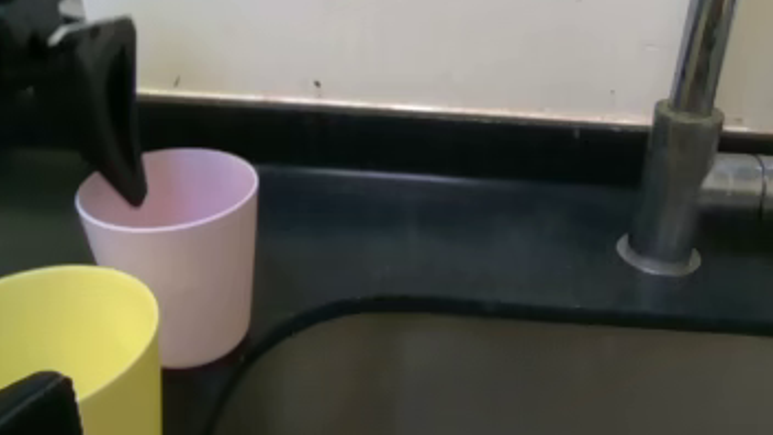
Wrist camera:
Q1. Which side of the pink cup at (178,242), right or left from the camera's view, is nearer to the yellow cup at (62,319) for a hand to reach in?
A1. left

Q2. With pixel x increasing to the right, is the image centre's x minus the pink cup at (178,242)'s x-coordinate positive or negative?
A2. positive

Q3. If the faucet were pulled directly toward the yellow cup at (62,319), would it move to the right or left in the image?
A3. left

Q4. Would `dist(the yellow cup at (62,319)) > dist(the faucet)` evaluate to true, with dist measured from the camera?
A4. no

